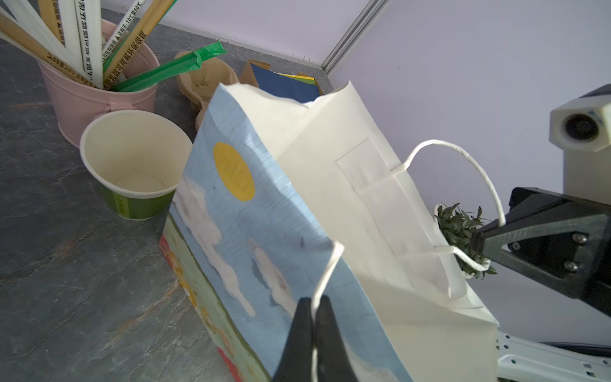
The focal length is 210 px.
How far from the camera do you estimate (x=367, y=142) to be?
18.0 cm

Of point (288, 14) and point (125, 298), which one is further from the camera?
point (288, 14)

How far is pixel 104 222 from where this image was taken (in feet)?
0.83

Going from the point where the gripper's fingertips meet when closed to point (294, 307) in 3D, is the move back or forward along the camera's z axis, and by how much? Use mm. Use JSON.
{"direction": "forward", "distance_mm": 19}

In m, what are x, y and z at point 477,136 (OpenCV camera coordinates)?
(0.442, -0.128, 0.564)

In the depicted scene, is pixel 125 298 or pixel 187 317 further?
pixel 187 317

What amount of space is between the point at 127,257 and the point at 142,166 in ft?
0.34

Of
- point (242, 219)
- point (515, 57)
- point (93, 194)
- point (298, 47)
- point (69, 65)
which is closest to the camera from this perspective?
point (242, 219)

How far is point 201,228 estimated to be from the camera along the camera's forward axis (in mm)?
155

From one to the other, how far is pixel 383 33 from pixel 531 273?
0.72 metres

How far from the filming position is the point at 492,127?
0.54m

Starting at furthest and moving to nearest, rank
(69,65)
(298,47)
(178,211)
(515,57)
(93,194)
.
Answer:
(298,47), (515,57), (93,194), (69,65), (178,211)

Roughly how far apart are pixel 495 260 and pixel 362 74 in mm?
707

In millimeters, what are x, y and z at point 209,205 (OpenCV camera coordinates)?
(-63, 10, 136)

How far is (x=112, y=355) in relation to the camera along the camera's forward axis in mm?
219

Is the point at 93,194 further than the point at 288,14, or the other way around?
the point at 288,14

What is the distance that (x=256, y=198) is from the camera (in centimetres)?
10.4

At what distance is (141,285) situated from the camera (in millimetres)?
252

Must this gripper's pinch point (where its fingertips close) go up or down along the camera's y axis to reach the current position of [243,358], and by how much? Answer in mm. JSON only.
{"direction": "down", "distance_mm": 96}

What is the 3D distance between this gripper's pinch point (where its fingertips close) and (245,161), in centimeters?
6.9

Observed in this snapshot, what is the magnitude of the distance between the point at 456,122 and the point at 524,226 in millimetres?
528

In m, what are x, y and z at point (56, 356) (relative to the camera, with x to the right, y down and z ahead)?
(-0.233, 0.145, 0.198)

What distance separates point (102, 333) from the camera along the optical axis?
8.67 inches

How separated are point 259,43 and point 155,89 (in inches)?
17.82

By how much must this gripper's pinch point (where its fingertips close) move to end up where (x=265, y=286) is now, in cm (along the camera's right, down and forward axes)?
(-2.5, 0.3, 3.1)

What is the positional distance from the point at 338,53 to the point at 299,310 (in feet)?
2.77

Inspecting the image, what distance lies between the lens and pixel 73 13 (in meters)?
0.20
